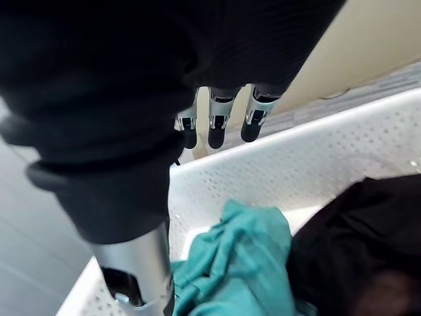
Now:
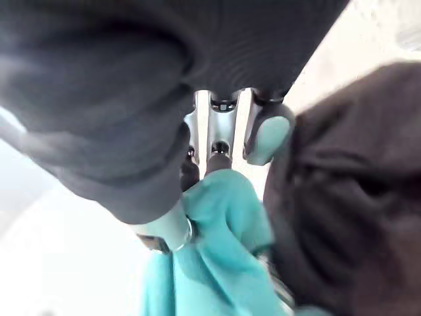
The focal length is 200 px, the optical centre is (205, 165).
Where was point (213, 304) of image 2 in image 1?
out of view
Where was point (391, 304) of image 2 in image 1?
out of view
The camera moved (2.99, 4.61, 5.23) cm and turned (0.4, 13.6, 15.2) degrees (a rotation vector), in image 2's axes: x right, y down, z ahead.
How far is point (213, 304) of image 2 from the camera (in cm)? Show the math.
In image 1: out of view, so can't triangulate
Depth by eye ≈ 9.0 cm
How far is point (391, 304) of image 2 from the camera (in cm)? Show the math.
In image 1: out of view, so can't triangulate
Depth by eye ≈ 10.6 cm
